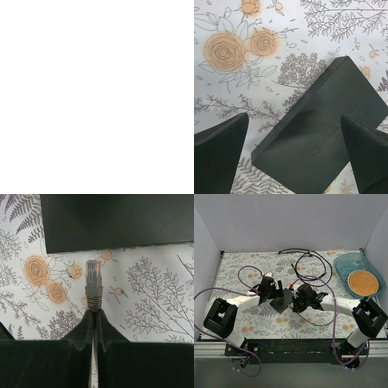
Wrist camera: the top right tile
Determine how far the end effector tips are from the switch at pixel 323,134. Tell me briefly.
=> About 5.3 centimetres from the switch at pixel 323,134.
